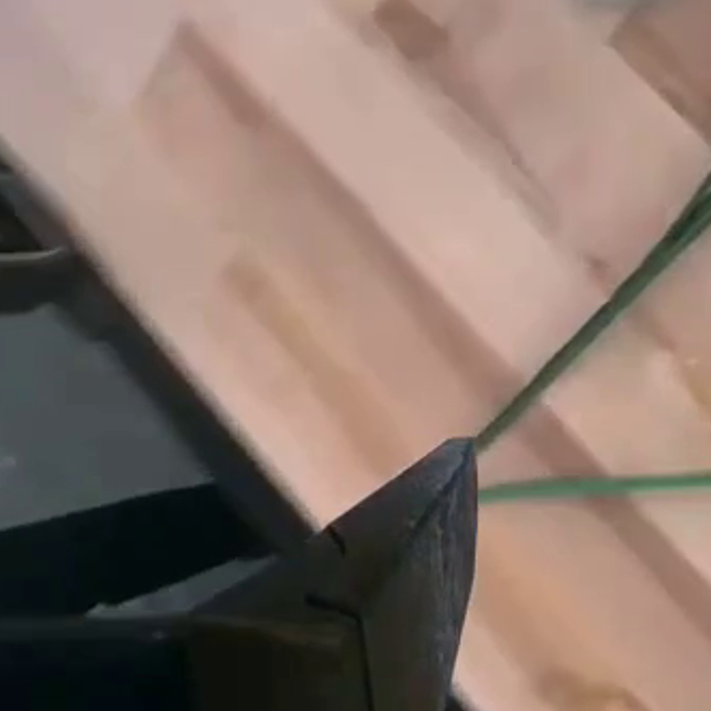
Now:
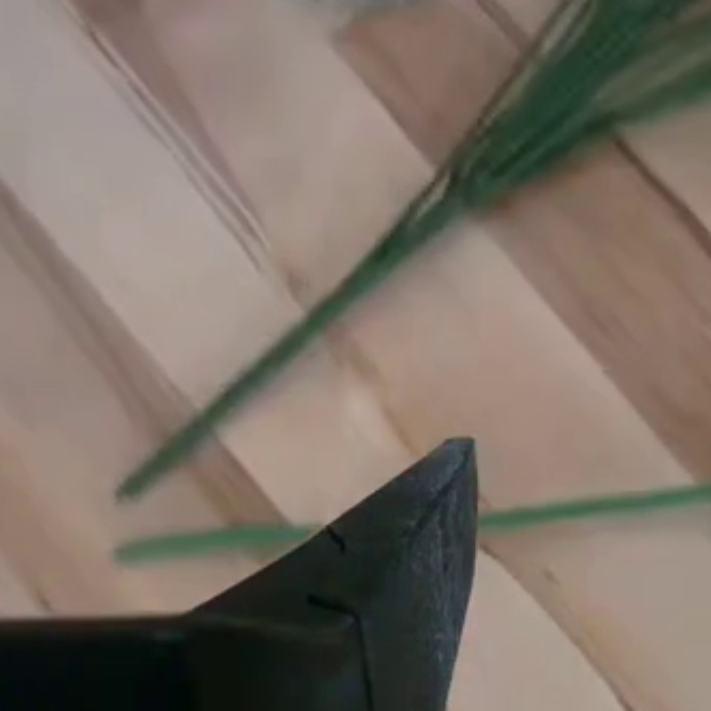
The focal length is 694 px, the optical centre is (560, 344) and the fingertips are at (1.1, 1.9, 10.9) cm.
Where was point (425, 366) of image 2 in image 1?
out of view
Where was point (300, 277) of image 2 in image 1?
[603, 261]
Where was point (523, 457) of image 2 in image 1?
out of view
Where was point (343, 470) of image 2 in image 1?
[653, 429]
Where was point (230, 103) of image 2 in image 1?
[528, 114]
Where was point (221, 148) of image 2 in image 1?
[525, 155]
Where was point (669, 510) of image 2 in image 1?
out of view
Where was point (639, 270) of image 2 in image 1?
out of view
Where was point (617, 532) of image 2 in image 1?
out of view
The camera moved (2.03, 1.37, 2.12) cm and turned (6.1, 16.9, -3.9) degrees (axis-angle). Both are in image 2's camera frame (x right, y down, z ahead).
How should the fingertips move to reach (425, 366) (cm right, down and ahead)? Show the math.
Same point in image 1: out of view, so can't triangulate
Depth by eye: about 17.8 cm
Right of the camera = (x - centre x) * depth / focal length = (425 - 560) * 17.8 / 694 = -3.5 cm
Down from the camera = (y - centre y) * depth / focal length = (366 - 344) * 17.8 / 694 = 0.6 cm
From the fingertips = (right, down, depth) - fingertips = (-3.5, 0.6, 17.8) - (1.1, 1.9, 10.9) = (-4.6, -1.3, 6.9) cm
If I closed now, would that point be between the fingertips? no
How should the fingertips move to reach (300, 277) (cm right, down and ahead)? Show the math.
Same point in image 1: (603, 261)
Lens distortion: small
Without the rotation = (603, 261) rotated by (-6.1, -16.9, 3.9) degrees = (399, 331)
Parallax in x = 399 - 300 = 99 px
Pixels from centre = 399 - 560 = -161 px
Depth = (focal length * move right - pixels from centre * move ahead) / parallax = (694 * 2.03 - (-161) * 2.12) / 99 = (1408.82 - (-341.32)) / 99 = 1750.14 / 99 = 17.7 cm
Right of the camera = (x - centre x) * depth / focal length = (300 - 560) * 17.7 / 694 = -6.6 cm
Down from the camera = (y - centre y) * depth / focal length = (277 - 344) * 17.7 / 694 = -1.7 cm
From the fingertips = (right, down, depth) - fingertips = (-6.6, -1.7, 17.7) - (1.1, 1.9, 10.9) = (-7.7, -3.6, 6.8) cm
If I closed now, would that point be between the fingertips? no
